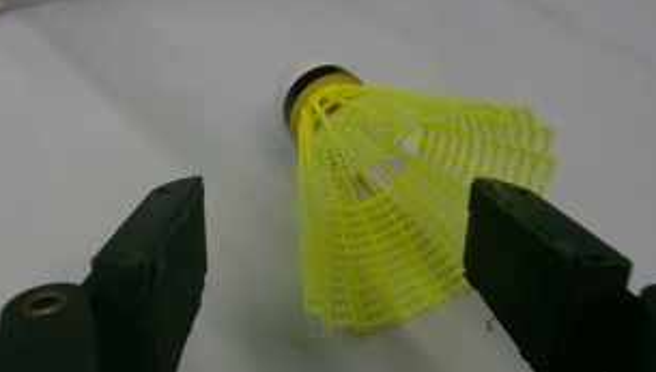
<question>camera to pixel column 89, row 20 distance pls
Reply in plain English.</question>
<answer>The camera is separated from pixel column 89, row 20 by 0.18 m.</answer>
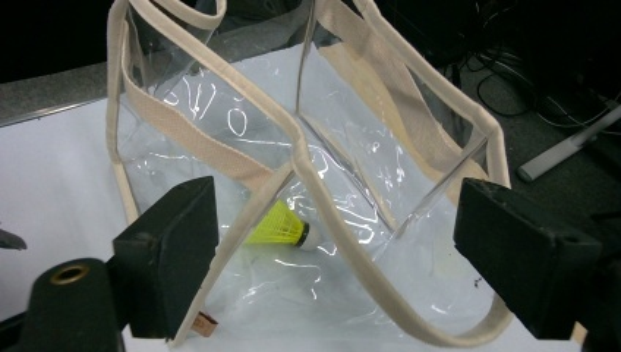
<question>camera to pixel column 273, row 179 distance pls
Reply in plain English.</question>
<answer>The camera is separated from pixel column 273, row 179 by 0.17 m.</answer>
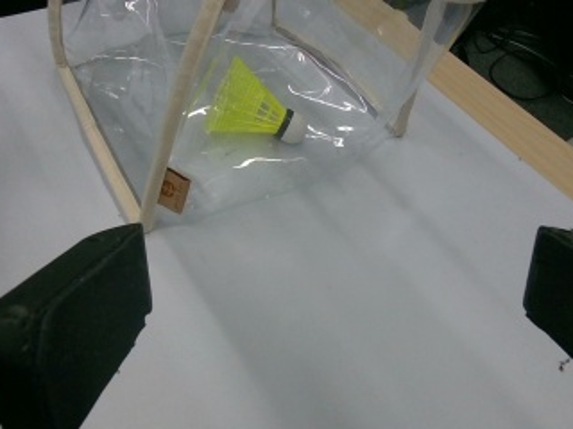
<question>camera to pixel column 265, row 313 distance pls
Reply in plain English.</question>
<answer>The camera is separated from pixel column 265, row 313 by 0.26 m.</answer>
